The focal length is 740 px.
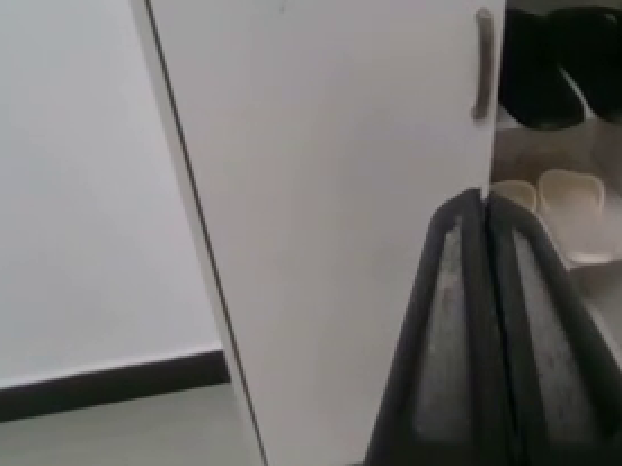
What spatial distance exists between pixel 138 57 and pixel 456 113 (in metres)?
0.383

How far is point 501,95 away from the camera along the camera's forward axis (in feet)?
2.225

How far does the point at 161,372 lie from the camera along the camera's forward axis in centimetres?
112.4

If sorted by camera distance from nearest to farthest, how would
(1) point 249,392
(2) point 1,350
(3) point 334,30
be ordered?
1. (3) point 334,30
2. (1) point 249,392
3. (2) point 1,350

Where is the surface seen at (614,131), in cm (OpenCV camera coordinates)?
(38.0, -12.8, 88.5)

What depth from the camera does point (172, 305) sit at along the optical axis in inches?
41.38

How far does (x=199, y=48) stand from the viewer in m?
0.499

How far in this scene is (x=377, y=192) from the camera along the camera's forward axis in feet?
1.988

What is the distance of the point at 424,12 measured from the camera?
0.507 meters

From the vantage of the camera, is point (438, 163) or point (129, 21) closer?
point (438, 163)

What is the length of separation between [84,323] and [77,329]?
0.016 metres

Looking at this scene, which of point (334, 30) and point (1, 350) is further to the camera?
point (1, 350)

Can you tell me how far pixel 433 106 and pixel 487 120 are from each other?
0.050 metres

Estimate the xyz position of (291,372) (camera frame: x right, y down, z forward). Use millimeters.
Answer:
(-17, 138, 739)

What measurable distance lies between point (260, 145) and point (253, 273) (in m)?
0.130

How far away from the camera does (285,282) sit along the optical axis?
655 millimetres

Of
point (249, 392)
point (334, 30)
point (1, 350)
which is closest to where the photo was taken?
point (334, 30)

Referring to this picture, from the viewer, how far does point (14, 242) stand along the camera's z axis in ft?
3.096

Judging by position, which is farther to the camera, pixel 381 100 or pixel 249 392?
pixel 249 392

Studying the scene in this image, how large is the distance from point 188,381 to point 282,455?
34.6 centimetres

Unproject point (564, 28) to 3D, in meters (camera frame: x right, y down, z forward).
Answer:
(0.266, -0.216, 0.747)

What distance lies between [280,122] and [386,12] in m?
0.110

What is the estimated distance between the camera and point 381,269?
66.7 cm
